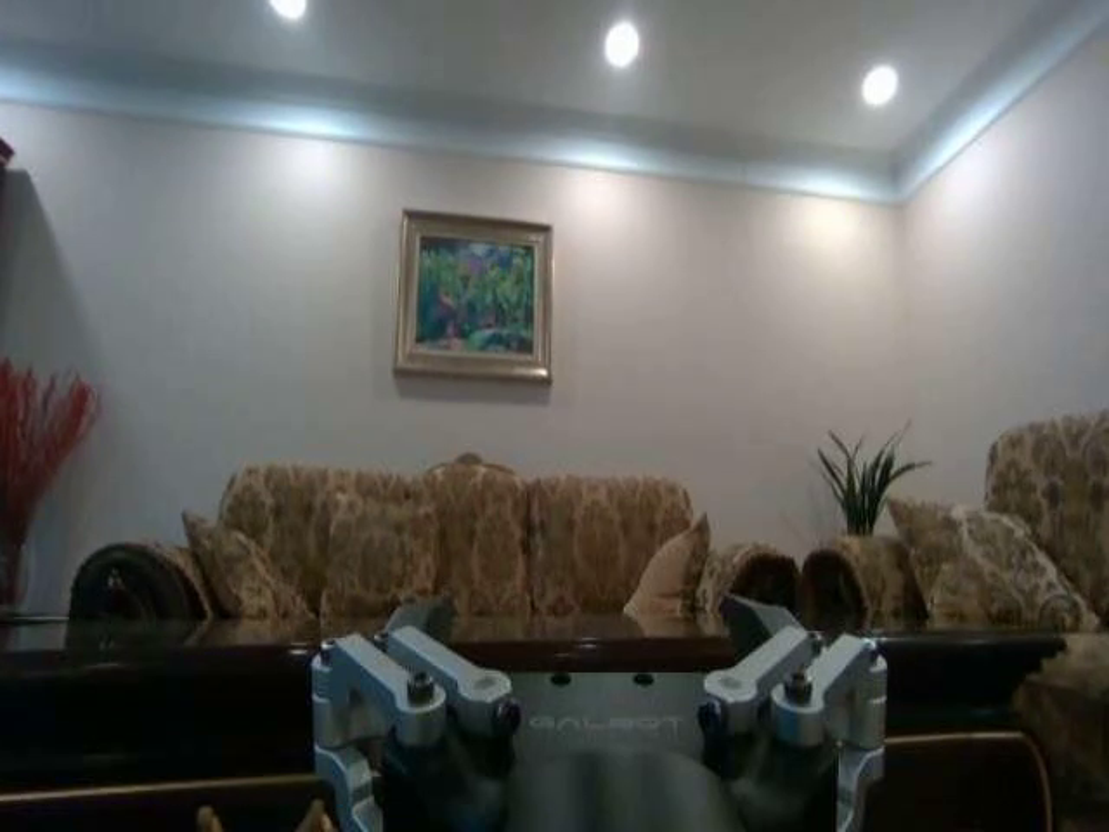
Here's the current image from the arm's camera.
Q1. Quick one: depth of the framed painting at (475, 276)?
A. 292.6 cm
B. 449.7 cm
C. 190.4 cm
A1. A

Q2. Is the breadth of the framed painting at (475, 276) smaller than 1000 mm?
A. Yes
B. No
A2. A

